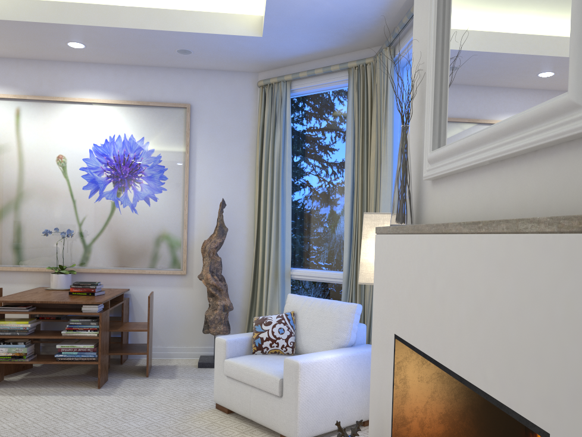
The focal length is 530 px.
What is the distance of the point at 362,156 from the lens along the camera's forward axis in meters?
3.94

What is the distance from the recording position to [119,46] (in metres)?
4.11

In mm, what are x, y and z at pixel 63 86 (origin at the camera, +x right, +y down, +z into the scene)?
(-1907, -1104, 4502)

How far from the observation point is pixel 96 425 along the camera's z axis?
9.48 feet

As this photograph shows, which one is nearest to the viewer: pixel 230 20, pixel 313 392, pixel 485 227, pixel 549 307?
pixel 549 307

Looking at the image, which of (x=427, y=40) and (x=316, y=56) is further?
(x=316, y=56)

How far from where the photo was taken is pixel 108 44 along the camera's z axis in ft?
13.4

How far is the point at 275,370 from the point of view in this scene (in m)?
2.85

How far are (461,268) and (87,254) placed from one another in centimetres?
389

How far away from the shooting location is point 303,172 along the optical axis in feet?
14.4

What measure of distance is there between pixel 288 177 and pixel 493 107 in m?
3.13

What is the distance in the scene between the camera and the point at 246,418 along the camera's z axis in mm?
3063

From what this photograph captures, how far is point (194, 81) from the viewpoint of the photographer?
4.61 meters

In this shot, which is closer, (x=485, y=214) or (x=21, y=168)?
(x=485, y=214)

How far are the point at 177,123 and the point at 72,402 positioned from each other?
7.86 ft

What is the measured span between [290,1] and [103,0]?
58.3 inches

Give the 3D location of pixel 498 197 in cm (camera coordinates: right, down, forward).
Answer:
(49, -5, 126)

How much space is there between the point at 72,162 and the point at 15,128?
53cm

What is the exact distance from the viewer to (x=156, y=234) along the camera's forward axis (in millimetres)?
4525

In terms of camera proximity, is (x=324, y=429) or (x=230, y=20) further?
(x=230, y=20)

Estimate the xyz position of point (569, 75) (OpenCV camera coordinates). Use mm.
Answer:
(490, -252, 944)

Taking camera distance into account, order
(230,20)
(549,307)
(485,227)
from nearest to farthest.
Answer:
(549,307), (485,227), (230,20)

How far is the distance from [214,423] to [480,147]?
2.33m
